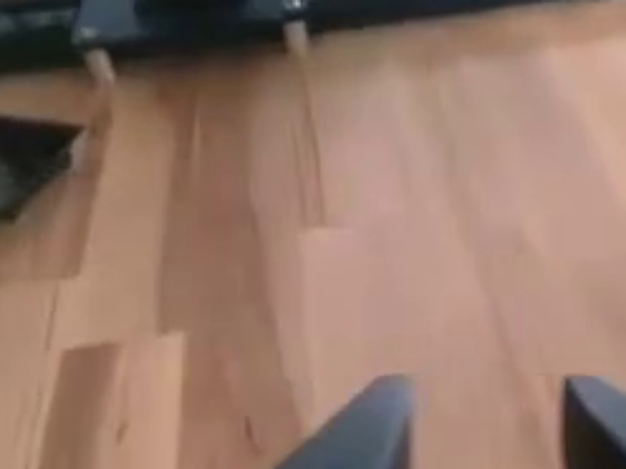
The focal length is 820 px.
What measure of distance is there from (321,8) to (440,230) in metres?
0.192

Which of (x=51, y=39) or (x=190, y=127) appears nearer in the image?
(x=190, y=127)

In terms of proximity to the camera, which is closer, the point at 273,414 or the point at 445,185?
the point at 273,414

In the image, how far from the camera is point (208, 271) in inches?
12.89

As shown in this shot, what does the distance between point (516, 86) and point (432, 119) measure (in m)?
0.050

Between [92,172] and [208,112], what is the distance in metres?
0.065

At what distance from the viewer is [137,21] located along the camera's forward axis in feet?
1.497

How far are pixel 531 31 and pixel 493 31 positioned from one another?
2.1 centimetres

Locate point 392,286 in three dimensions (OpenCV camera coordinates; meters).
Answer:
(0.031, 0.019, 0.305)

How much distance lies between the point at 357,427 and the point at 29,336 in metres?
0.253

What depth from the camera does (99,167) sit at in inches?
15.59

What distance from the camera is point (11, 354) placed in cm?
30.9

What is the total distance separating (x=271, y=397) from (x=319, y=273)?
2.40 inches

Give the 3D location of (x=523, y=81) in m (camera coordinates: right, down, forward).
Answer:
(0.106, -0.076, 0.402)

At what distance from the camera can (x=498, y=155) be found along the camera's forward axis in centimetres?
35.9

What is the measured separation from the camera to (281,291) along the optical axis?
31.3cm

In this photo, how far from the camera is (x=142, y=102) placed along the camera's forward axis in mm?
439

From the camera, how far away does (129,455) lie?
10.43 inches

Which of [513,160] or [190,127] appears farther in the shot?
[190,127]

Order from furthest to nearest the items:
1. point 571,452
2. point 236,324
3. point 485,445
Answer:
point 236,324 > point 485,445 > point 571,452

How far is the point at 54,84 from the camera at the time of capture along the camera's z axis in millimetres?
465

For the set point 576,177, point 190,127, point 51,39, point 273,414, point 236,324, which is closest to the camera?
point 273,414

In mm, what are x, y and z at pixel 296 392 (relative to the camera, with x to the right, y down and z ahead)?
(-5, 53, 274)
